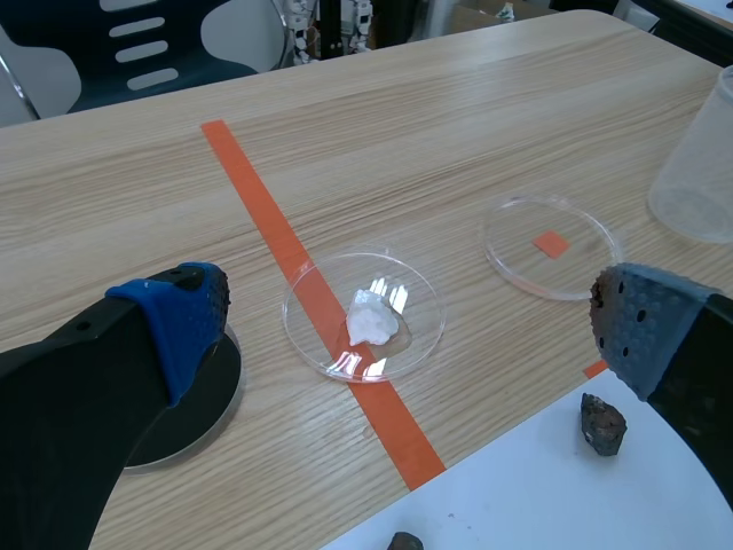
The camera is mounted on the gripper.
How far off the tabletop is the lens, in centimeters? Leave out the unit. 21.2
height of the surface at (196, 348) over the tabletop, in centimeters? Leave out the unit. 12.4
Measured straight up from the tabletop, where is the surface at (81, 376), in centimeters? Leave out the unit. 14.8
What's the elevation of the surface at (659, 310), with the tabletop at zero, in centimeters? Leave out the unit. 14.6
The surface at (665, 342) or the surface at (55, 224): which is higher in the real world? surface at (665, 342)
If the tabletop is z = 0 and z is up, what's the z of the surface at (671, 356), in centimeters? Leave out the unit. 14.2
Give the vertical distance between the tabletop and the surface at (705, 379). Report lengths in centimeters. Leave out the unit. 14.5
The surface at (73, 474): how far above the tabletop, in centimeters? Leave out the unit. 14.0
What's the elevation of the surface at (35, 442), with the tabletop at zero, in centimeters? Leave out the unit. 15.0
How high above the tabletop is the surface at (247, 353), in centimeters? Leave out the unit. 0.0
